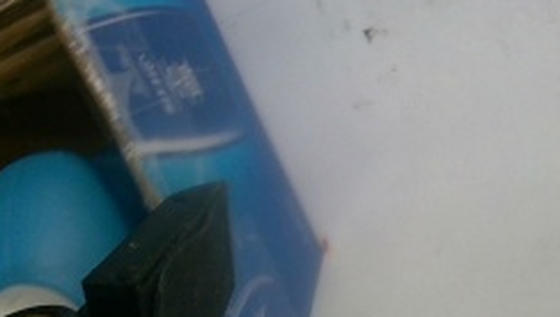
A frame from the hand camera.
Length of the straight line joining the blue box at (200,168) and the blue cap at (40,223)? Around 5.3 centimetres, point to point.
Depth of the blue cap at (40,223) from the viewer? The blue cap at (40,223) sits about 15.7 centimetres away.
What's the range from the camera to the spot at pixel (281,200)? Maybe 27.6 centimetres.
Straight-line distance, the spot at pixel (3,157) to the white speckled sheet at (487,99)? Straight line: 25.4 centimetres.
